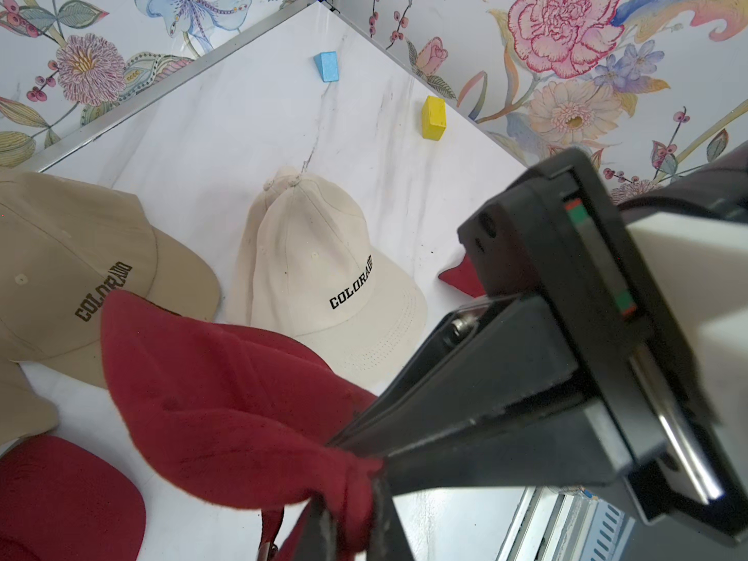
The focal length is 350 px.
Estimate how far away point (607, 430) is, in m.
0.081
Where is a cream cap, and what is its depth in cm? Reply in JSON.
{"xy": [320, 268], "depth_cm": 36.7}
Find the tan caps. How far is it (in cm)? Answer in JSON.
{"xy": [63, 268], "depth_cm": 31.6}
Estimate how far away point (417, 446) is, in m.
0.094
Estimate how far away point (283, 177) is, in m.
0.368
